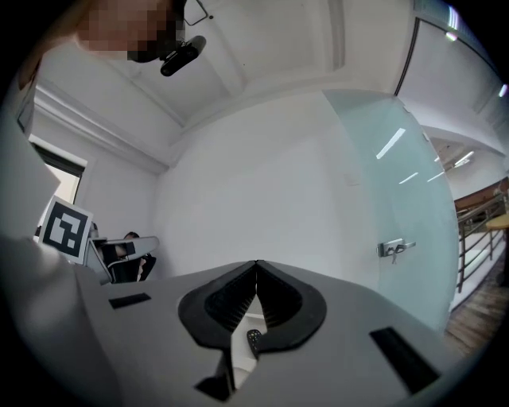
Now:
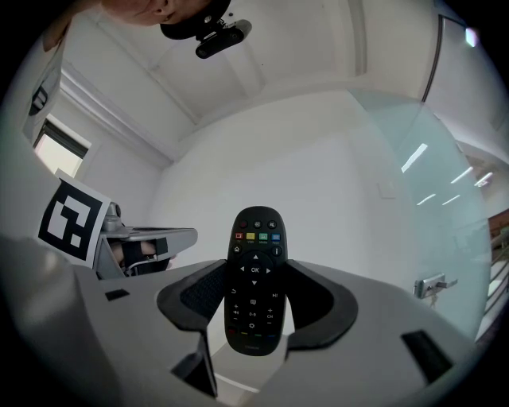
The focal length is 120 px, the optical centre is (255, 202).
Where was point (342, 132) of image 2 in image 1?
[316, 134]
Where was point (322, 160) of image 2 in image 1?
[300, 160]
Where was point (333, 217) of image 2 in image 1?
[310, 203]
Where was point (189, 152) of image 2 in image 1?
[184, 156]
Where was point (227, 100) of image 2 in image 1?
[211, 101]
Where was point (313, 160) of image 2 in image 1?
[293, 160]
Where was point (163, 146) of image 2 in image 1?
[158, 154]
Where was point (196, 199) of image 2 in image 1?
[200, 199]
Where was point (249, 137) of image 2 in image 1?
[239, 142]
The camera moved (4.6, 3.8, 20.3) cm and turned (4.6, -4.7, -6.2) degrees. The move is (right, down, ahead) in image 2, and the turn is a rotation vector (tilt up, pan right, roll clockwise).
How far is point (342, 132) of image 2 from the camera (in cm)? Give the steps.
Same point in image 1: (316, 134)
Lens distortion: too large to triangulate
Estimated depth ≈ 60.2 cm
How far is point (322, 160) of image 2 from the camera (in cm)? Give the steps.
Same point in image 1: (300, 160)
Lens distortion: too large to triangulate
Estimated depth ≈ 60.1 cm
